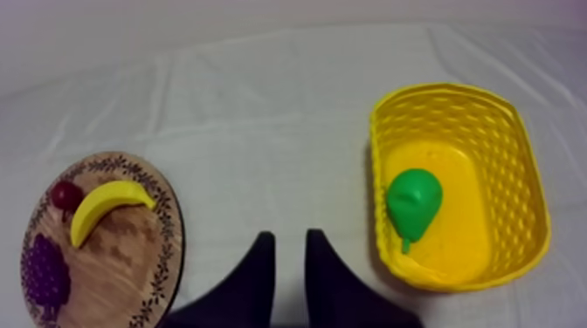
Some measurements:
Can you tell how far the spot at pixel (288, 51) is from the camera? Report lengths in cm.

52.2

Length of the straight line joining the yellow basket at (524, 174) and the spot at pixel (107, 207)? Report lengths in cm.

50.8

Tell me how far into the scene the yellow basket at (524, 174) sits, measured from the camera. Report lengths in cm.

31.0

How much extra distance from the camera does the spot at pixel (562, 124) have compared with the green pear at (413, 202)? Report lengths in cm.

10.0

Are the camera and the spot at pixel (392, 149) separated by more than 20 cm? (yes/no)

Yes

